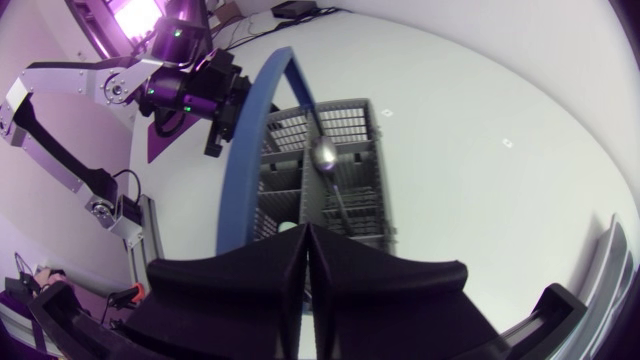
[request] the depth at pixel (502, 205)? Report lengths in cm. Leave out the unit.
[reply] 23.7
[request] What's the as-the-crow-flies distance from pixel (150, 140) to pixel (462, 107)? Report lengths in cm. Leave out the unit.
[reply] 86.1
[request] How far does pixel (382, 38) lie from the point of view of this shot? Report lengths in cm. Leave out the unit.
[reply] 55.6
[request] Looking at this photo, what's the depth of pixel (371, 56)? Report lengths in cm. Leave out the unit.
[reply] 51.2
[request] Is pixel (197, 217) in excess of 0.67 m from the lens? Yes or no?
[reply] no
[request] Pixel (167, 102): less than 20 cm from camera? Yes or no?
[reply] no
